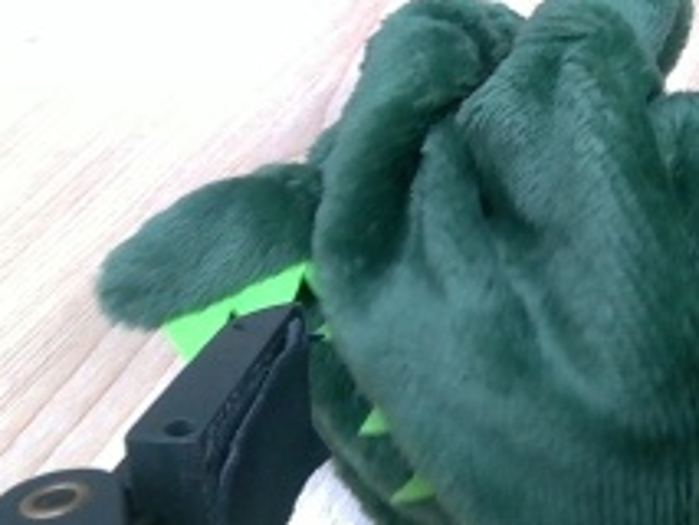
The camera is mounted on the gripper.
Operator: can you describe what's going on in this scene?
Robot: a dark green, fuzzy plush item with bright green pointy bits along its edges fills much of the view. a black gripper part reaches in from the lower left, right up against it. it all sits on a pale surface with a wood grain look.
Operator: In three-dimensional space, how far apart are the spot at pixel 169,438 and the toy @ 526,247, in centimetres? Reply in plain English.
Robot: roughly 6.4cm
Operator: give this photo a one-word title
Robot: plush
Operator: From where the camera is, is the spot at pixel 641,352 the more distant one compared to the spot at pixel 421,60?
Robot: no
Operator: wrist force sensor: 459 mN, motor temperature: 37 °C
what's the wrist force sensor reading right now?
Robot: 459 mN
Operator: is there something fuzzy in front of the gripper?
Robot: yes, there is
